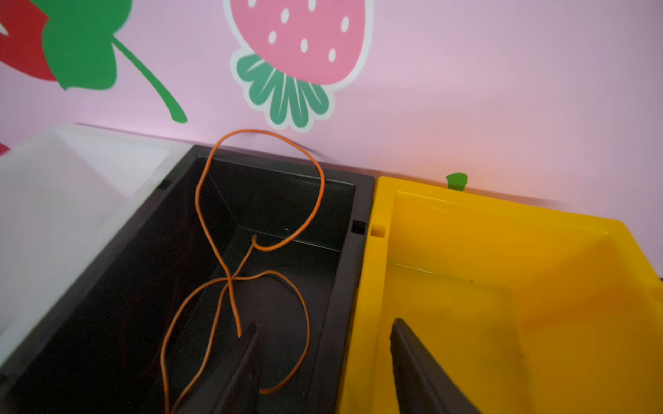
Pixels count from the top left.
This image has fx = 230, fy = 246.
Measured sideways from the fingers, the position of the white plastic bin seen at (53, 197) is 207 mm left.
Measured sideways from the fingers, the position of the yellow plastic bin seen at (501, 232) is 99 mm right.
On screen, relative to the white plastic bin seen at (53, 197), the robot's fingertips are lower.
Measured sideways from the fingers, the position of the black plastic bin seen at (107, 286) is 98 mm left.
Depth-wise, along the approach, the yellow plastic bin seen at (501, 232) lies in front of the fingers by 46 mm.
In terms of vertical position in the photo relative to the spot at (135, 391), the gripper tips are further up.
